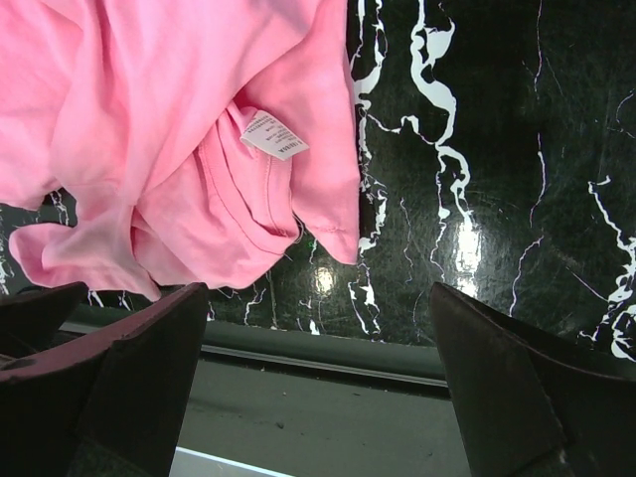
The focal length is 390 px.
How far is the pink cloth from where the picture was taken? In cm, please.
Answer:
24.3 cm
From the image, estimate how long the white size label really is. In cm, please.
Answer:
3.1 cm
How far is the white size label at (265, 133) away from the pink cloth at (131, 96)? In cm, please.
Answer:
9.4 cm
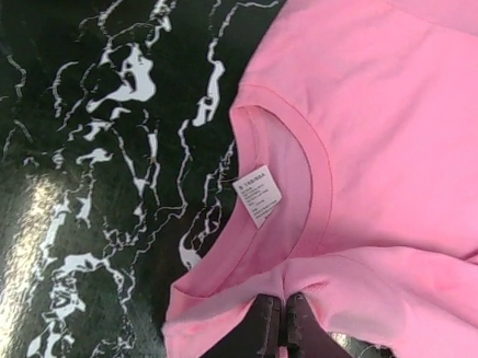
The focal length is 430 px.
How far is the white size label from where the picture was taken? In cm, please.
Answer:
34.2 cm
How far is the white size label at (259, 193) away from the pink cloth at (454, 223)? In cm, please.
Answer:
19.9 cm
